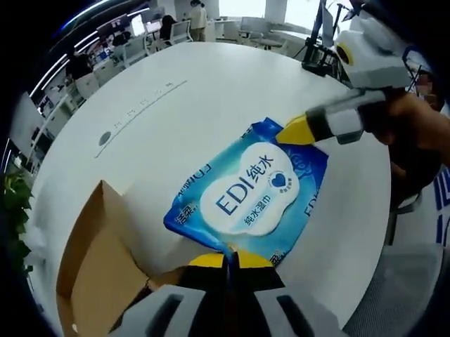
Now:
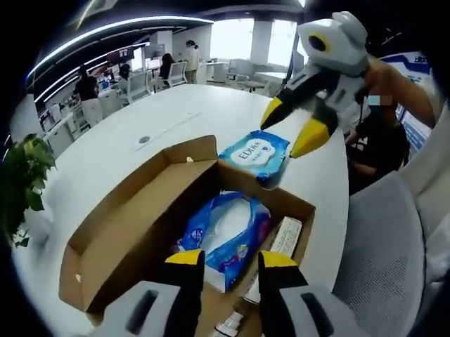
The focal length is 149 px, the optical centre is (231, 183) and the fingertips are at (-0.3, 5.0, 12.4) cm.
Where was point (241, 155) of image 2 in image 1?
[223, 202]
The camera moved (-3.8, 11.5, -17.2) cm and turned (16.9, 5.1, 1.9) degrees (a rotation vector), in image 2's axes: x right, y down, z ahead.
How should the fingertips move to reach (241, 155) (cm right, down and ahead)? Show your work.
In image 1: (223, 202)
Lens distortion: small
Without the rotation = (223, 202) rotated by (-16.9, -5.1, -1.9) degrees = (210, 251)
Shift in y = 251 − 155 = 96 px
Pixels from centre = 251 − 183 = 68 px
Depth = (focal length × move down − pixels from centre × move ahead) ÷ shift = (149 × 11.5 − 68 × (-17.2)) ÷ 96 = (1713.5 − (-1169.6)) ÷ 96 = 2883.1 ÷ 96 = 30.0 cm
Right of the camera = (x − centre x) × depth ÷ focal length = (241 − 231) × 30.0 ÷ 149 = 2.0 cm
Down from the camera = (y − centre y) × depth ÷ focal length = (155 − 183) × 30.0 ÷ 149 = -5.6 cm
Offset = (right, down, depth) − fingertips = (2.0, -5.6, 30.0) − (-0.3, 5.0, 12.4) = (2.3, -10.6, 17.6) cm
If I closed now, would that point be between the fingertips? no
